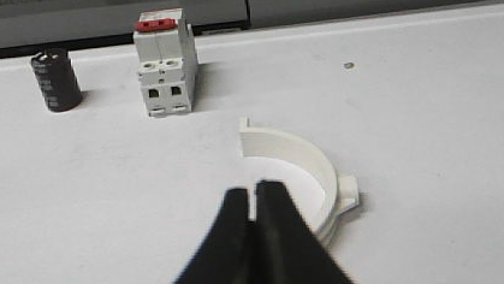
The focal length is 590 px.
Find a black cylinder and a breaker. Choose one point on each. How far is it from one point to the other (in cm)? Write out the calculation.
Black cylinder: pixel (52, 65), depth ~ 47.7 cm
Breaker: pixel (164, 40), depth ~ 45.3 cm
Offset in the image plane ~ 9.5 cm
Depth offset = 47.7 - 45.3 = 2.4 cm
Total distance = sqrt(offset in the image plane**2 + depth offset**2) = sqrt(9.5**2 + 2.4**2) = 9.8 cm
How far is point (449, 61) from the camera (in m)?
0.48
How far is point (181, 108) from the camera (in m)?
0.47
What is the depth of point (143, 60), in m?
0.46
